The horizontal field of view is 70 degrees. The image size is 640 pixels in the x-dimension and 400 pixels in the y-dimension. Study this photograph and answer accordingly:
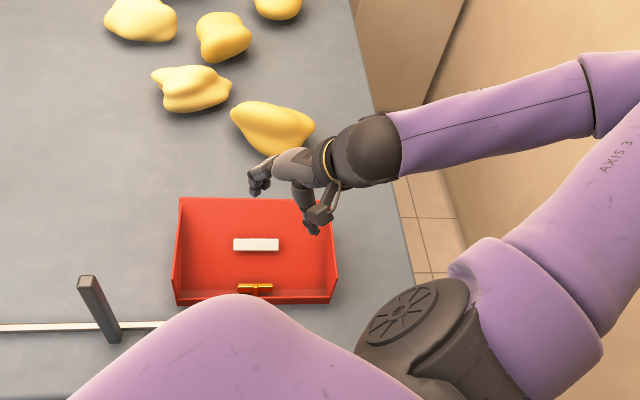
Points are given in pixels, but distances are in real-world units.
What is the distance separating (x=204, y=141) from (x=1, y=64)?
23.77 inches

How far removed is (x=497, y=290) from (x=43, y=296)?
86.5 cm

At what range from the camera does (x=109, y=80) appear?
125.4cm

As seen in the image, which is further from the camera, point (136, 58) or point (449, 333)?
point (136, 58)

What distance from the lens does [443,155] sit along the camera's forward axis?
1.445ft

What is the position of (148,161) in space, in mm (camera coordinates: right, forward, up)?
(-410, 1099, 92)

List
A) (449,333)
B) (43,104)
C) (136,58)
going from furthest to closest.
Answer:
(136,58), (43,104), (449,333)

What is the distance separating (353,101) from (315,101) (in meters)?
0.114

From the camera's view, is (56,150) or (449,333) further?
(56,150)

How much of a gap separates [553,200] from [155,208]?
2.865ft

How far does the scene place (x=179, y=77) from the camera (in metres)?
1.141

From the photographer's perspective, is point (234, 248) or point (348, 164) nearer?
point (348, 164)

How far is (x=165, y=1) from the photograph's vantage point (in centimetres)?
152.9

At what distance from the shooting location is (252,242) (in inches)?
35.91

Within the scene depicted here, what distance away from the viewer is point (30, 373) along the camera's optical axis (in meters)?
0.779

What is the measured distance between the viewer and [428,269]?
6.696 ft

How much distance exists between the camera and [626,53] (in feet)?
1.255

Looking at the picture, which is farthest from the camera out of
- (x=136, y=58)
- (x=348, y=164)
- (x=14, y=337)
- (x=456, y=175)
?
(x=456, y=175)

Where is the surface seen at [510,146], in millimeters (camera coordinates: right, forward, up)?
(176, 424, 49)

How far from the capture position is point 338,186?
53.2 cm

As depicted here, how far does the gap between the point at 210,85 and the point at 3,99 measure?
51.4cm

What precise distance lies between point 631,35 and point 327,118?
0.852m

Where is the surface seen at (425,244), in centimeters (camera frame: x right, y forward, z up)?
(48.7, 212.3, -20.5)
